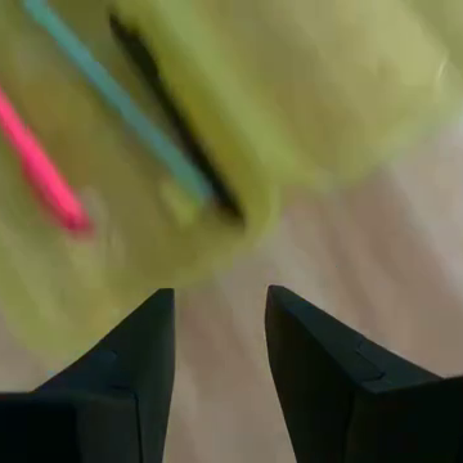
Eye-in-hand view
(1) To set a cup down as far from the hinged lid as possible, which side of the image should it go on, left or right?
(A) left
(B) right
Solution: A
(2) Would tapping the hinged lid from the right move it closer to the middle of the image?
(A) no
(B) yes
Solution: B
